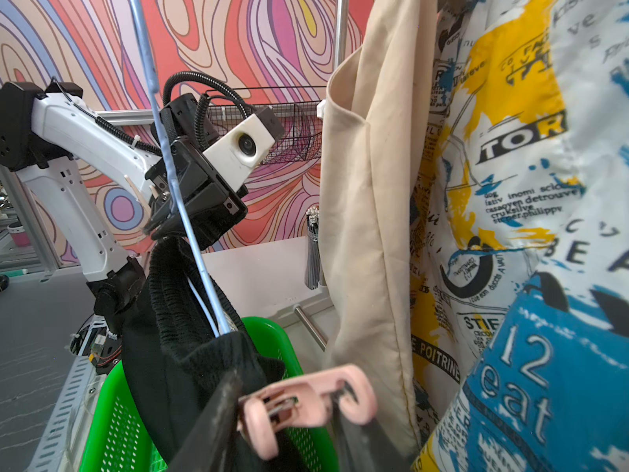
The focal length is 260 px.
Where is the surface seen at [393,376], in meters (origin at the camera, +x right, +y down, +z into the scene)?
(0.066, 0.113, 0.238)

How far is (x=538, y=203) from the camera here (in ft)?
0.53

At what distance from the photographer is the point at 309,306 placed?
1.939 ft

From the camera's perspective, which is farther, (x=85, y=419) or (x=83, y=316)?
(x=83, y=316)

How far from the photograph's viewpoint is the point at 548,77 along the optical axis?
13.9 centimetres

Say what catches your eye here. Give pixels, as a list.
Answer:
- pink clothespin [308, 402]

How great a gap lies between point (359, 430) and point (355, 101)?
0.18 meters

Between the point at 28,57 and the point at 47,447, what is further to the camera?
the point at 28,57

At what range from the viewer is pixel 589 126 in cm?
13.2

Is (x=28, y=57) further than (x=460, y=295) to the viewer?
Yes

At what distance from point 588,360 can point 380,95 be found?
0.480ft

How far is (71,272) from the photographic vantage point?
0.65 meters

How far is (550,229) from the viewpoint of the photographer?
16.2 centimetres

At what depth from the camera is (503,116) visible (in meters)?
0.16

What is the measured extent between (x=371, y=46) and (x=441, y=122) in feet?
0.31

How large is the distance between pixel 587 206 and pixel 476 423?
116 millimetres

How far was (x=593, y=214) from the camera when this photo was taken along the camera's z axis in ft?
0.36

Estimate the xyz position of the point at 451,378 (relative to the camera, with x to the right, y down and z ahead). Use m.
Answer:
(0.147, 0.146, 0.310)
